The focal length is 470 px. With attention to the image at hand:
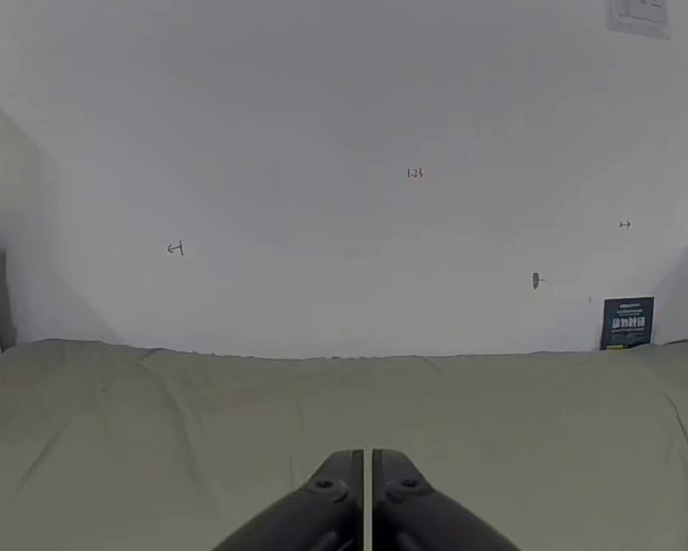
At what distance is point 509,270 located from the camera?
1209mm

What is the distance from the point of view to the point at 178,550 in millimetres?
507

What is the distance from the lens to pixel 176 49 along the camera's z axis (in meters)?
1.14

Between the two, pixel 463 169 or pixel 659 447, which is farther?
pixel 463 169

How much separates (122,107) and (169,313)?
593 mm

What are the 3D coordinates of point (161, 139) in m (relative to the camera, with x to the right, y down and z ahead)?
(-0.498, -0.361, 1.190)

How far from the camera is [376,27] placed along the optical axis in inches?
43.68

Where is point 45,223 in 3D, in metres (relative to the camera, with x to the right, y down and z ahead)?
(-0.905, -0.145, 1.251)

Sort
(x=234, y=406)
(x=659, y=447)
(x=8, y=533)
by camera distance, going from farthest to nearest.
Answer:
(x=234, y=406) → (x=659, y=447) → (x=8, y=533)

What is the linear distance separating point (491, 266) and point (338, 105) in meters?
0.58

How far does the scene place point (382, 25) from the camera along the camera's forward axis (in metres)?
1.11

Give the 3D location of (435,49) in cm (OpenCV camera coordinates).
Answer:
(23.3, -58.1, 111.3)

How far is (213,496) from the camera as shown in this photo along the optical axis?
623mm

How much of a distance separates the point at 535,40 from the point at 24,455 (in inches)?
58.03

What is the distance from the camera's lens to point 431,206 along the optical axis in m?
1.19

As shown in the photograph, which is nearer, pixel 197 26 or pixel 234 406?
pixel 234 406

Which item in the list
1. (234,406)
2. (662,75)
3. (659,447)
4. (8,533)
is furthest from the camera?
(662,75)

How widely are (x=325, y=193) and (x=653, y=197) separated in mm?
930

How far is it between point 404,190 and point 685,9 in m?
1.06

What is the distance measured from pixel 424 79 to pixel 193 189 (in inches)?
26.40

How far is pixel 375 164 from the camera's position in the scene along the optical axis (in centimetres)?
117.6

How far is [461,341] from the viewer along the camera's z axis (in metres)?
1.25
